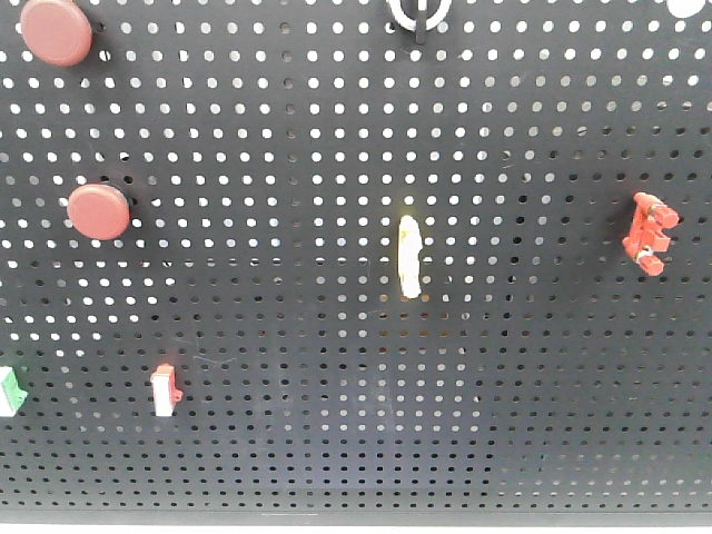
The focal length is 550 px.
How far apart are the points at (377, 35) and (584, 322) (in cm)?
26.3
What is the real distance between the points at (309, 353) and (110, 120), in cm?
22.0
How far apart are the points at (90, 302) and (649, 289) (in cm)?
42.2
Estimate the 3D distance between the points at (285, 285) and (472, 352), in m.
0.156
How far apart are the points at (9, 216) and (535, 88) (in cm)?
36.6
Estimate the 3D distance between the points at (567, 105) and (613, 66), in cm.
3.4
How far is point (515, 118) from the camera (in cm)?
35.6
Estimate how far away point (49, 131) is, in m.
0.356
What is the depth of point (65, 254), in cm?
39.6
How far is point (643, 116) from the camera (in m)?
0.355
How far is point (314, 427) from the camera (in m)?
0.470
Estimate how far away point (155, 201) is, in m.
0.378
